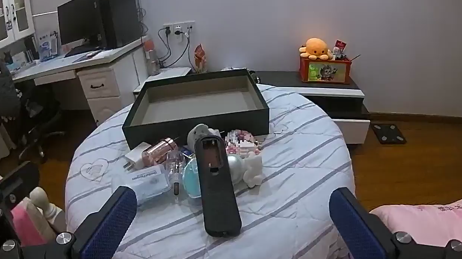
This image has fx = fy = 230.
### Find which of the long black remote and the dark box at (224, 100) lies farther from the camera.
I think the dark box.

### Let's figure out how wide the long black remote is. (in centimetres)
4.1 cm, roughly.

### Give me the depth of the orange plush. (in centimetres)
I'd say 130.4 cm.

